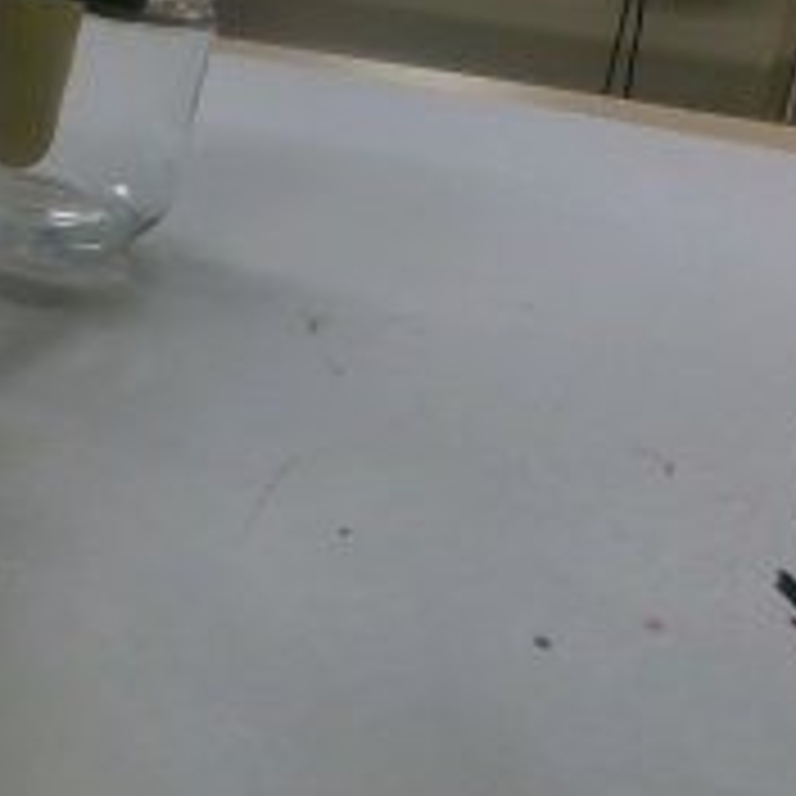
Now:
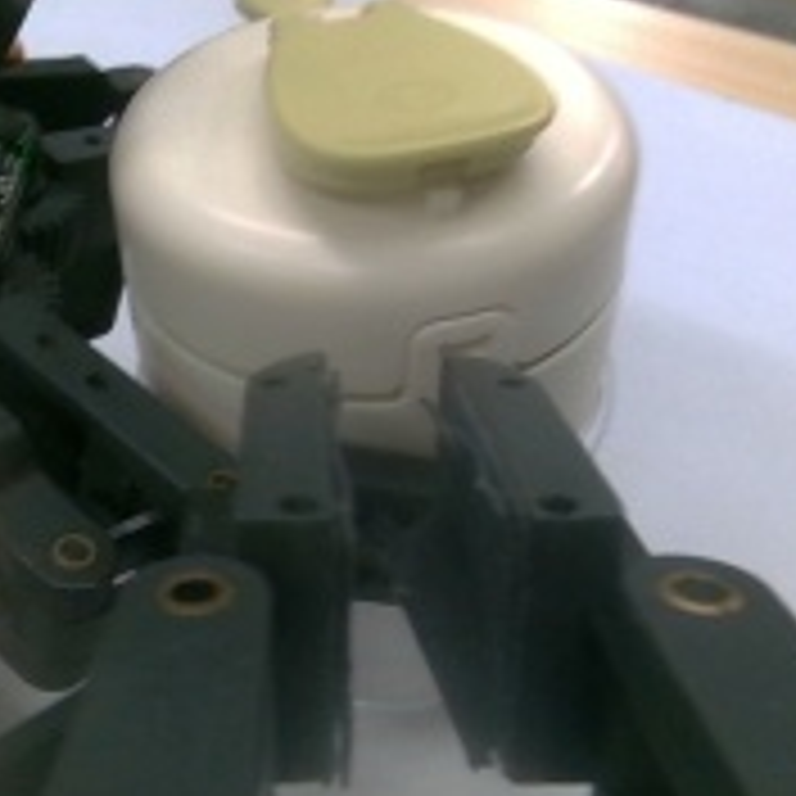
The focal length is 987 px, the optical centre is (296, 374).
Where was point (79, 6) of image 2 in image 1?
out of view
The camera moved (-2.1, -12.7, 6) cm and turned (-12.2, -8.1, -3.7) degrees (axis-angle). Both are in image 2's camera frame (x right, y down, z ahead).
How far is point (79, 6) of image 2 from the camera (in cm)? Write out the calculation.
In image 1: out of view, so can't triangulate
Depth by eye ~ 44.2 cm
